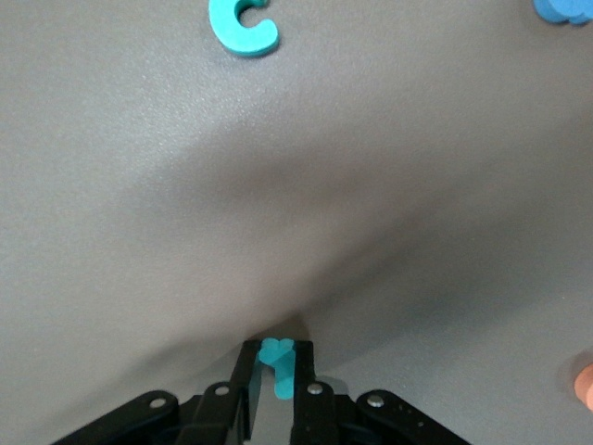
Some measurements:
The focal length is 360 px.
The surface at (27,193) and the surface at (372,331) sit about 148mm from each other.
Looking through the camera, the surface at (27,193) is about 133mm away.
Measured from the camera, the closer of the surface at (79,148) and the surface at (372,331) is the surface at (79,148).
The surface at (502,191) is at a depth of 146mm.
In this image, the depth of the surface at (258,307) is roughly 150mm.
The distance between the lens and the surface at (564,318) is 161mm.
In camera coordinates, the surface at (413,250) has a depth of 149mm.
